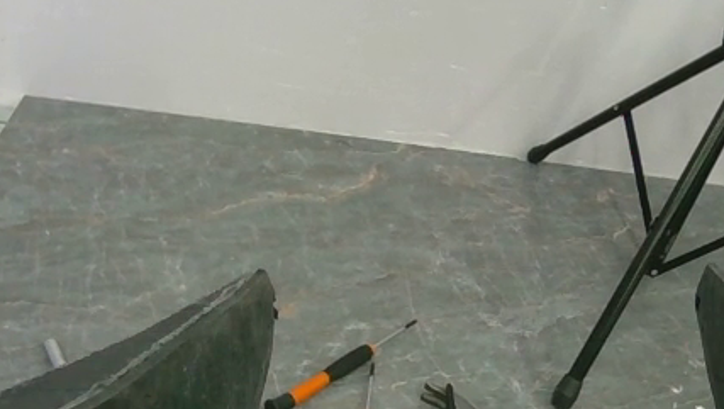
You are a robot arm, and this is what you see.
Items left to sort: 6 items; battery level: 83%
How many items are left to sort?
6 items
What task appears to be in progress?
The gripper appears to be positioned to pick up or sort the hand tools lying on the grey surface.
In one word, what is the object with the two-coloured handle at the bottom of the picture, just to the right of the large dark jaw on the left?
Screwdriver
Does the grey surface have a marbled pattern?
Yes, the grey surface has a marbled pattern of pale veins.
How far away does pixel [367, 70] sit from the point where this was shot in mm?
Maybe 770 millimeters.
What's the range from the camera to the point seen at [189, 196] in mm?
Depth: 694 millimeters.
